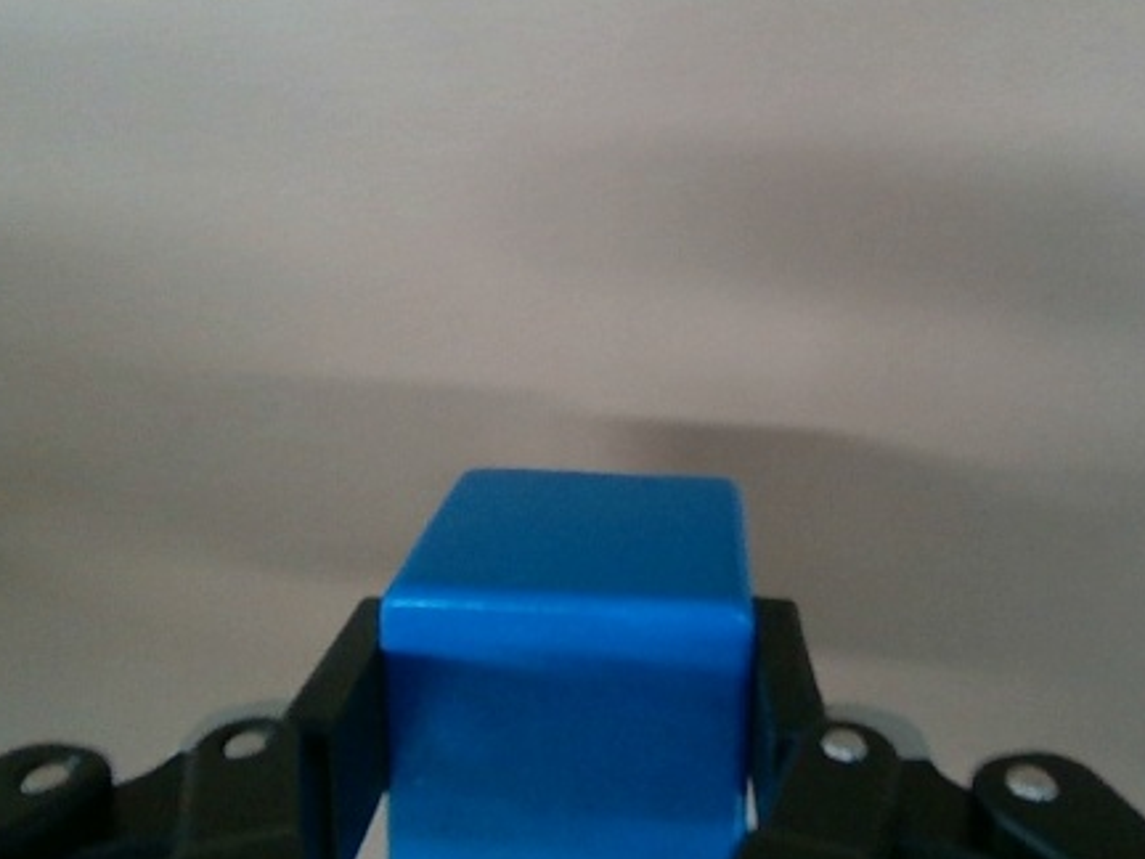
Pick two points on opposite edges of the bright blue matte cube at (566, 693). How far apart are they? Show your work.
Actual size ≈ 4.7 cm
Edge pixels: (388, 693), (748, 693)
Size in the image = 748 - 388 = 360 px
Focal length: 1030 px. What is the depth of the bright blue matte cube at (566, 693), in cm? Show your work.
Depth = focal length · actual size / size in the image = 1030 · 4.7 / 360 = 13.4 cm
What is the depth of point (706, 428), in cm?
23.3
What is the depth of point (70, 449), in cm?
24.9
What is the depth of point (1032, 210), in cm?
21.6
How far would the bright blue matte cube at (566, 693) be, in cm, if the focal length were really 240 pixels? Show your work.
Depth = focal length · actual size / size in the image = 240 · 4.7 / 360 = 3.1 cm
